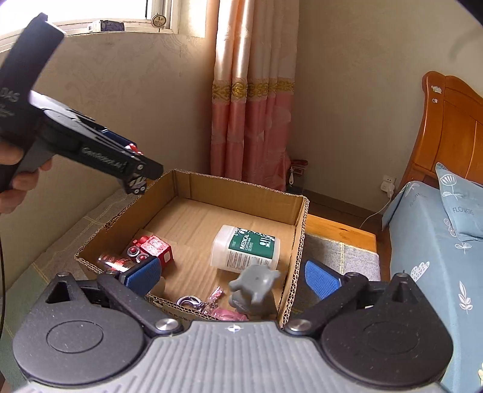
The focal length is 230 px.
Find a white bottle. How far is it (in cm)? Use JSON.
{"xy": [237, 248], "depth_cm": 27.6}
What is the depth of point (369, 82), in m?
0.91
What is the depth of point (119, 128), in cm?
43.5
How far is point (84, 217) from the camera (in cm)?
39.2
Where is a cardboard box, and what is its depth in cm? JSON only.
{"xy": [185, 208], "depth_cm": 41.6}
